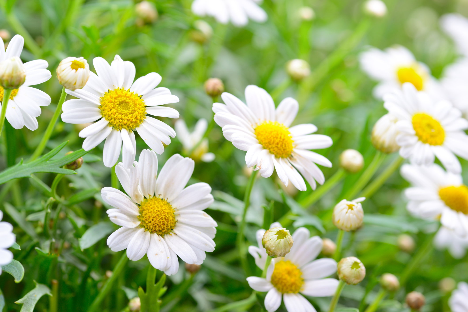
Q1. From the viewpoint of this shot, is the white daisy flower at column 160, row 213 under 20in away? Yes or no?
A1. yes

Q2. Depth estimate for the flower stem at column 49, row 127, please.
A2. Depth: 7.2in.

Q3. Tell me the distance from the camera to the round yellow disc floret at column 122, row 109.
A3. The depth is 7.0in.

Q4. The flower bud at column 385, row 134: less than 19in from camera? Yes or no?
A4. yes

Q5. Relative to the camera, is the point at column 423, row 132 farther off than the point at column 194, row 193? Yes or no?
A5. yes

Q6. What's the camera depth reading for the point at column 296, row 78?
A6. It's roughly 10.2in from the lens.

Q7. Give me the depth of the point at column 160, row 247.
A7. Roughly 6.8in.

